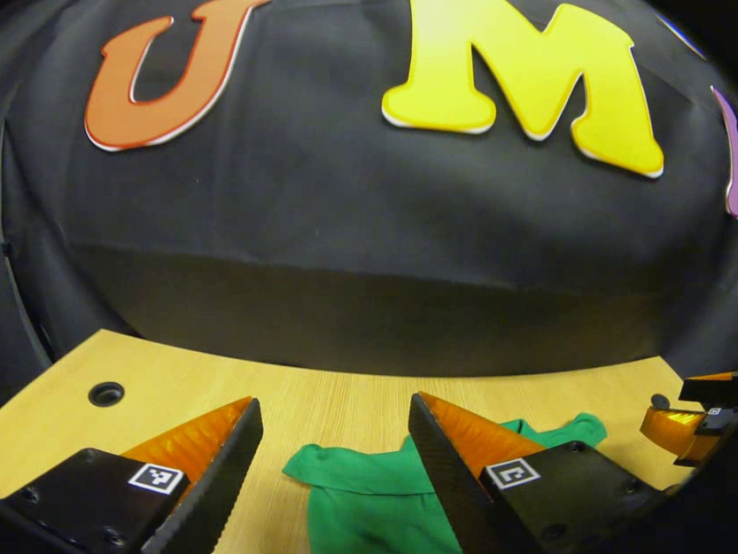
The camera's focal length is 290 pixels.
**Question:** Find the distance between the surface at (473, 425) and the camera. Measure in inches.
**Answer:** 4.0 inches.

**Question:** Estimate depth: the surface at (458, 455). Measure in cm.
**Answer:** 8.0 centimeters.

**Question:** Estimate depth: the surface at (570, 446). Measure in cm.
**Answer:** 6.3 centimeters.

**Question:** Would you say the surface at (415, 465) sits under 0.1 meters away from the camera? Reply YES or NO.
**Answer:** NO.

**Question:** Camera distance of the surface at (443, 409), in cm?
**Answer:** 11.7 centimeters.

